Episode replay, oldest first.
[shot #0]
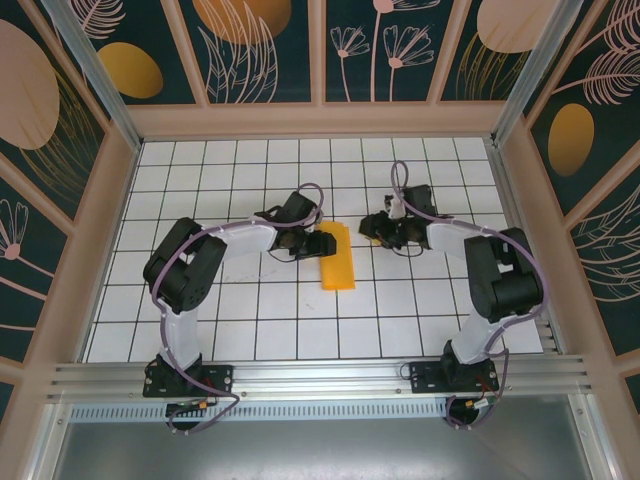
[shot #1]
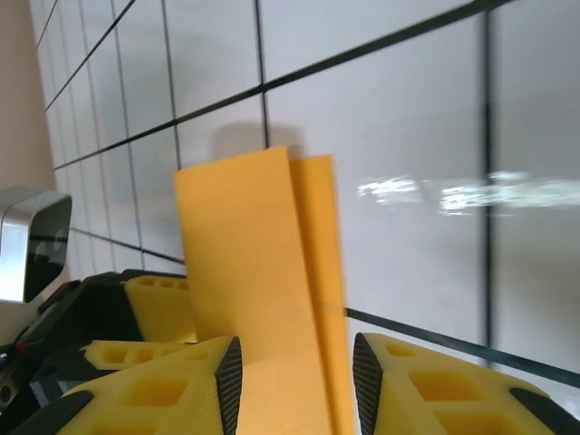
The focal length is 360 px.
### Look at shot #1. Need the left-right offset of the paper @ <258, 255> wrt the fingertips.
Left: 0.7 in.

